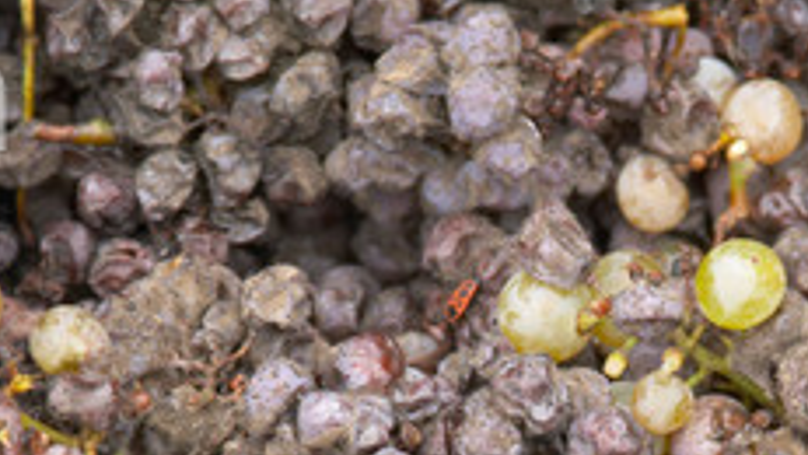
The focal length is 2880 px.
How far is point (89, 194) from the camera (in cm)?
42.3
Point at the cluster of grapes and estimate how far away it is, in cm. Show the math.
Position in the image: (715, 281)
Opposite edges: (564, 362), (795, 99)
Size in pixels = sqrt((795 - 564)^2 + (362 - 99)^2) = 350 px
Actual size ≈ 4.9 cm
Distance = focal length * actual size / size in pixels = 2880 * 4.9 / 350 = 40.3 cm
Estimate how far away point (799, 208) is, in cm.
42.1
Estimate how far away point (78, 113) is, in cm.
43.1
